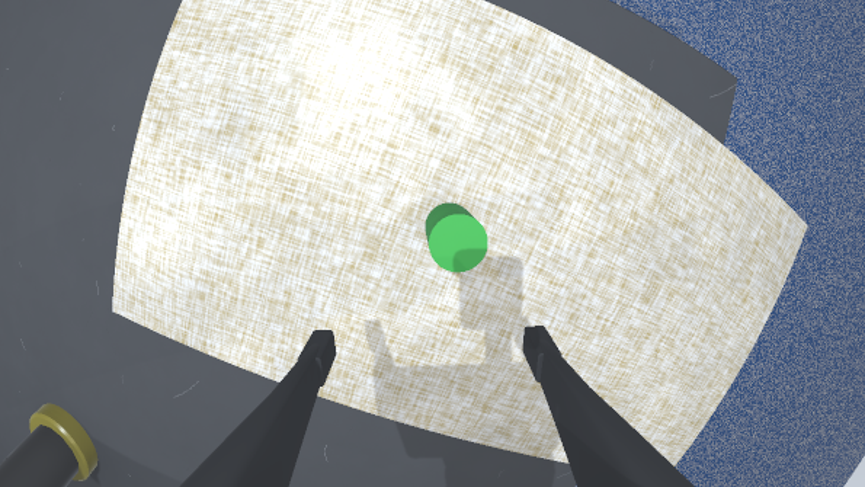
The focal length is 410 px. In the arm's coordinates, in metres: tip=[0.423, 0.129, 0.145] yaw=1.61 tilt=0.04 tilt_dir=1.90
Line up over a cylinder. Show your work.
Cylinder: at (455, 237)
Spot straight below the gripper: (422, 278)
Offset right in the picture ≈ 0.015 m
Offset up in the picture ≈ 0.035 m
Picture right, in the arm's axes = (cos(yaw), sin(yaw)) = (cos(1.61), sin(1.61)) = (-0.039, 0.999)
Picture up, in the arm's axes = (-sin(yaw), cos(yaw)) = (-0.999, -0.039)
Move = offset right × picture right + offset up × picture up = 0.015 × (-0.039, 0.999) + 0.035 × (-0.999, -0.039) = (-0.036, 0.014) m
Goal = tip + move = (0.423, 0.129) + (-0.036, 0.014) = (0.387, 0.143) m
Length of the move = √((-0.036)² + 0.014²) = 0.039 m
Lined up to begin with (within 0.02 m)? 0.039 ≥ 0.02, so no
